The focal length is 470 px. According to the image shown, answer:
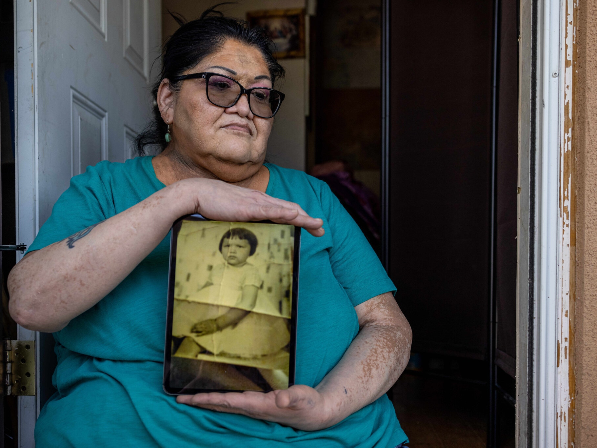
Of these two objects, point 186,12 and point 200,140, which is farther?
point 186,12

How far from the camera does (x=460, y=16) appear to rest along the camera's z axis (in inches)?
72.4

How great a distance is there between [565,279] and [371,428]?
0.54 meters

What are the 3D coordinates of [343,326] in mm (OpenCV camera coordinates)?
(96, 220, 1010)

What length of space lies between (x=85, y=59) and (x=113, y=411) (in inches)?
42.0

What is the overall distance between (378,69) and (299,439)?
4684 millimetres

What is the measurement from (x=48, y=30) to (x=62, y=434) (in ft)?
3.20

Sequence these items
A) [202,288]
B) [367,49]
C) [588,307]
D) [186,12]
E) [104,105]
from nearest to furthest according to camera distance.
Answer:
1. [202,288]
2. [588,307]
3. [104,105]
4. [186,12]
5. [367,49]

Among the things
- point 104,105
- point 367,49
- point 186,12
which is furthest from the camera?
point 367,49

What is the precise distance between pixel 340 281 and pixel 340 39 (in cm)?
454

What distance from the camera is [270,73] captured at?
4.25 ft

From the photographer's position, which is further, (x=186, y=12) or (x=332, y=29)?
(x=332, y=29)

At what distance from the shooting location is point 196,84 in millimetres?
1114

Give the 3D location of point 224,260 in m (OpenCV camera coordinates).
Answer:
(-0.13, 0.06, 0.83)

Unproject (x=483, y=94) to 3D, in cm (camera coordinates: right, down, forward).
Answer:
(69, -48, 175)

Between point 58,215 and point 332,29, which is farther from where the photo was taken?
point 332,29

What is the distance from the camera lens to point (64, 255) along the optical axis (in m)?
0.82

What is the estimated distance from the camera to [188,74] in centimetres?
114

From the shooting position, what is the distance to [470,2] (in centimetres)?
183

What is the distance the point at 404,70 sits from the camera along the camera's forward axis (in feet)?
6.35

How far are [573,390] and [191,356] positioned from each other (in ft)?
2.77

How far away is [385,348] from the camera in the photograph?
100cm

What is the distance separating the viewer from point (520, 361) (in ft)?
3.78
